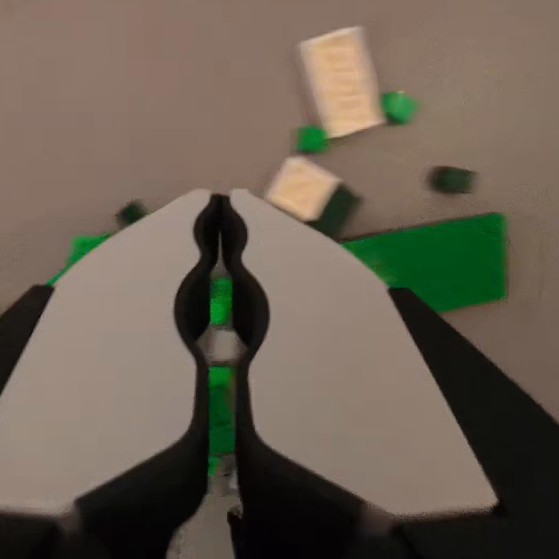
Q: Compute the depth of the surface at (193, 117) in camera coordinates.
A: 188 millimeters.
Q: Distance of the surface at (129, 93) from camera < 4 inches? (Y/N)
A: N.
